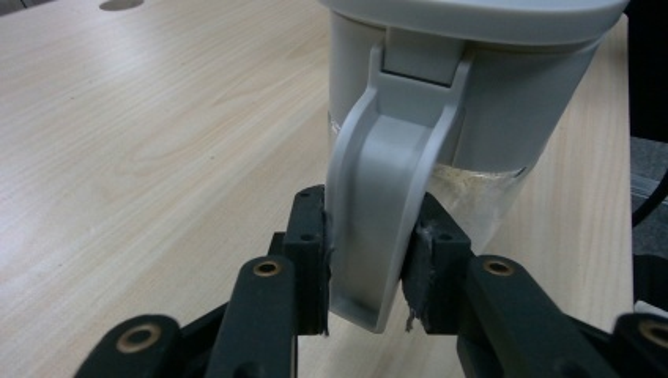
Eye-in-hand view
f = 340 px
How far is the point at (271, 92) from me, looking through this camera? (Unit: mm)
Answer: Its depth is about 259 millimeters.
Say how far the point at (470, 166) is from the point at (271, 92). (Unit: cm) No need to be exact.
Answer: About 21 centimeters, straight-line.
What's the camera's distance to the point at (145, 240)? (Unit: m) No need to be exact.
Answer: 0.17 meters or so.
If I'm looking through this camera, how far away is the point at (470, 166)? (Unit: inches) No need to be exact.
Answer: I'd estimate 3 inches.
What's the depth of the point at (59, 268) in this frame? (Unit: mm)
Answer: Roughly 156 millimeters from the viewpoint.
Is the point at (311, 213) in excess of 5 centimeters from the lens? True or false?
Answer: True
